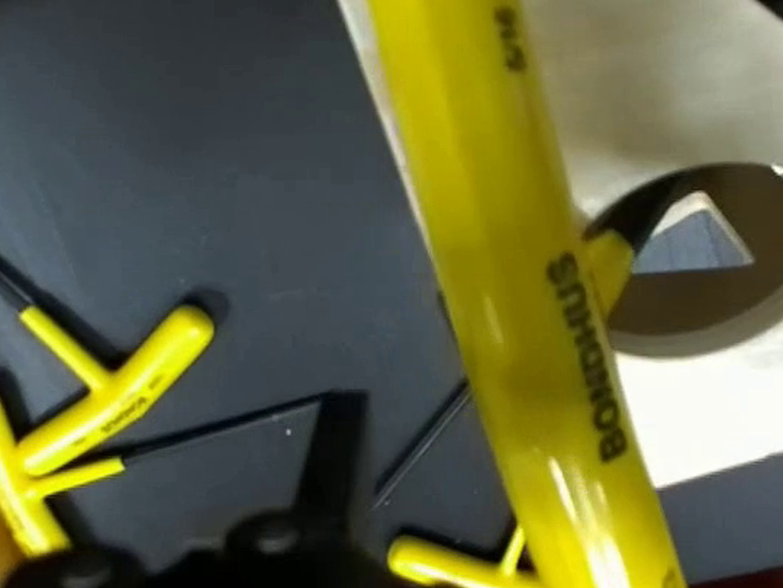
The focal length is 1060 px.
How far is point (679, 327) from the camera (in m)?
0.19
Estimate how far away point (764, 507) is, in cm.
36.5
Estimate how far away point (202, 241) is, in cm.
32.0
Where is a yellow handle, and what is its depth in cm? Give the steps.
Location: (521, 291)
Edge pixels: (441, 284), (579, 245)
Size in the image = √((579 − 441)² + (284 − 245)²) = 143 px
Actual size ≈ 1.8 cm
Depth = focal length × actual size ÷ size in the image = 1060 × 1.8 ÷ 143 = 13.3 cm
